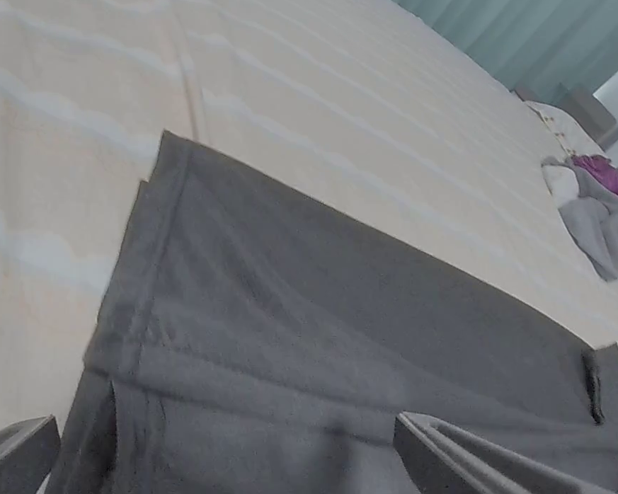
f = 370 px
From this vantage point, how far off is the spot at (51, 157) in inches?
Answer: 5.2
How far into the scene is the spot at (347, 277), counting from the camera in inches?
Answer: 7.3
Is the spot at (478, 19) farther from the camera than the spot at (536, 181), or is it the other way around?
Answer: spot at (478, 19)
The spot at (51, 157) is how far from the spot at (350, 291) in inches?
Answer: 6.0
